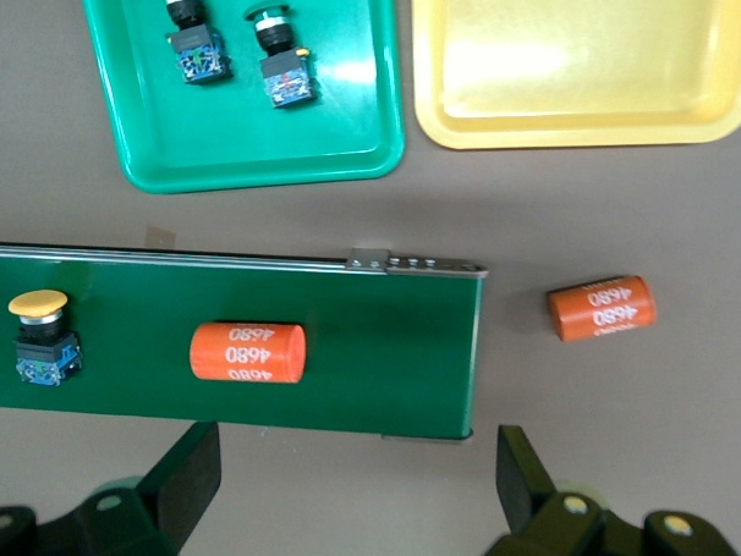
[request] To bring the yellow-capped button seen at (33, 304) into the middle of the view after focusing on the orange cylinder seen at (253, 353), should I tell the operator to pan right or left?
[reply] left
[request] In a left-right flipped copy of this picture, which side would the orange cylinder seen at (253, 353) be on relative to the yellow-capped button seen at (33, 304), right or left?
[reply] left
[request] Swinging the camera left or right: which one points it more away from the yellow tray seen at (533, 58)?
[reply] left
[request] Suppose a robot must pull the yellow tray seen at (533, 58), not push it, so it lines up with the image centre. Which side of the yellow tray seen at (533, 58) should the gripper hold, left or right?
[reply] left
